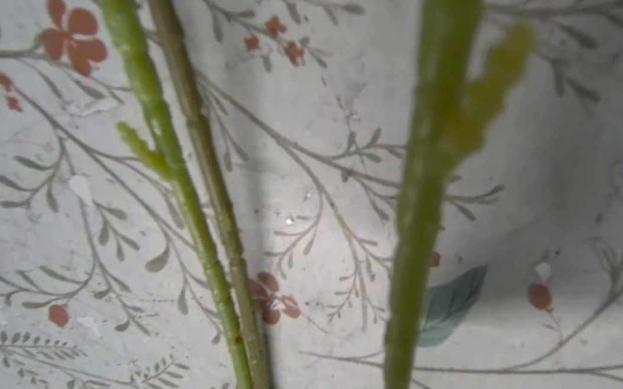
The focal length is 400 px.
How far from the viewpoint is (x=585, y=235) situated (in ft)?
0.265

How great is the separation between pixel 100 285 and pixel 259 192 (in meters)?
0.069

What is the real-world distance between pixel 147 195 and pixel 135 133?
1.7 cm

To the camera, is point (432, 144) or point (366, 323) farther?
point (366, 323)

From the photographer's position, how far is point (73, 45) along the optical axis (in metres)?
0.106

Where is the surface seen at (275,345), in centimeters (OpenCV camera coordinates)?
(-1.0, 4.5, 13.0)

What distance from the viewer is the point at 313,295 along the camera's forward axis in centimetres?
11.6

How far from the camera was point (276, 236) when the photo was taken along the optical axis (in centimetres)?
11.0

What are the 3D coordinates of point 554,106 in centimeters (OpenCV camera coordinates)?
(4.9, -1.7, 7.3)

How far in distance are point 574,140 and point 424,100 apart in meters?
0.032

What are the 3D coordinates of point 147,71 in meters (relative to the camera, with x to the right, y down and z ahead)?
(-0.035, -0.026, 0.100)

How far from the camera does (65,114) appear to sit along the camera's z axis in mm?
116

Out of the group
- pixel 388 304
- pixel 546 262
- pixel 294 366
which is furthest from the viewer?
pixel 294 366

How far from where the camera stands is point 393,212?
9.5 centimetres

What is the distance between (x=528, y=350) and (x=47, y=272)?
0.493 ft

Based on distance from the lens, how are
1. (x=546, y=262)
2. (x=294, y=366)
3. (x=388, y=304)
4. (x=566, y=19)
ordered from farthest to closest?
(x=294, y=366)
(x=388, y=304)
(x=546, y=262)
(x=566, y=19)

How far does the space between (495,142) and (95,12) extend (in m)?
0.090

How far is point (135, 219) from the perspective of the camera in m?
0.124

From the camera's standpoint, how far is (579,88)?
0.070 m

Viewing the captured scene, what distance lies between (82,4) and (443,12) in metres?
0.078

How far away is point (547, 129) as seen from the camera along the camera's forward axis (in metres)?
0.075

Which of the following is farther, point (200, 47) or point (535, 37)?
point (200, 47)

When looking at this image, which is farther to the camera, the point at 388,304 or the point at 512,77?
the point at 388,304
